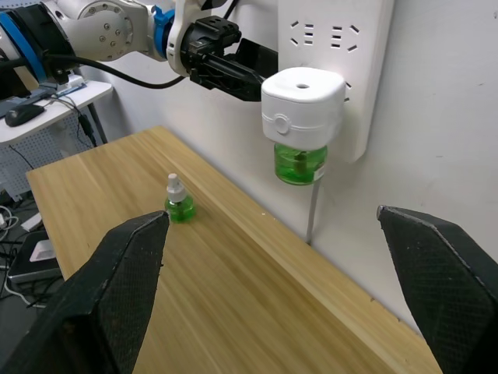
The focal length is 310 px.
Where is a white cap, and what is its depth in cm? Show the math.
Position in the image: (177, 192)
Edges: (177, 175), (177, 202)
Size in the image = 202 - 175 = 27 px
Real size ~ 4.2 cm
Depth = focal length * real size / size in the image = 310 * 4.2 / 27 = 48.2 cm
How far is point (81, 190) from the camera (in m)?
0.542
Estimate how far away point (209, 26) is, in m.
0.272
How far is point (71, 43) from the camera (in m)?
0.263
